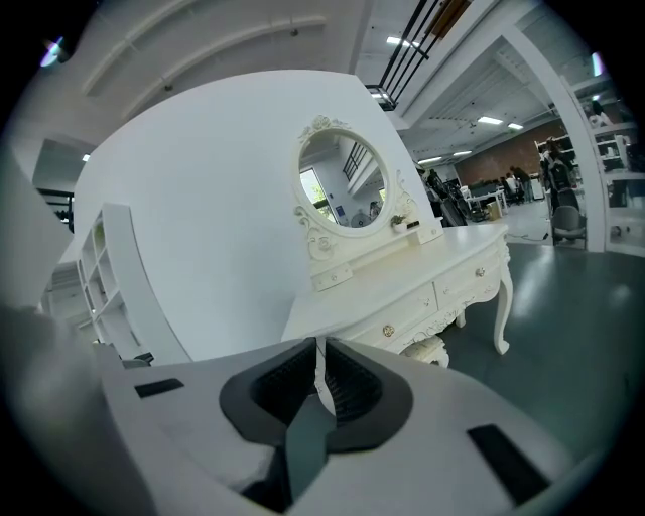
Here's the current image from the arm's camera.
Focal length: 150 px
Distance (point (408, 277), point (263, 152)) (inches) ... 37
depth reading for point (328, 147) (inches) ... 29
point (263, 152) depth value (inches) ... 28
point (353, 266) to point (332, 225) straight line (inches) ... 9
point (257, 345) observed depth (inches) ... 32
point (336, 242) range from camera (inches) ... 30
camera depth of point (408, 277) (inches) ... 17
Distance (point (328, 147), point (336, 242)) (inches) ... 22
